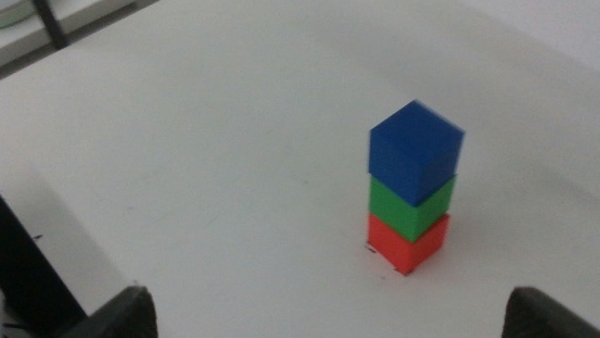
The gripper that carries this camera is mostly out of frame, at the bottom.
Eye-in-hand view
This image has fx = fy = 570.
In a straight line, how far is the small matte red cube at [406, 254] from the fingertips? I need it in mm.
=> The small matte red cube at [406, 254] is located 381 millimetres from the end effector's fingertips.
sideways move needed to align with the small matte green cube at [408, 218]? I need it in mm.
=> Lining my fingers up with the small matte green cube at [408, 218] takes a sideways move of 79 millimetres to the right.
Hey, is the hand aimed at the blue cube at [414, 147] to within about 50 millimetres? Write 1 for yes and 0 for no.
=> 0
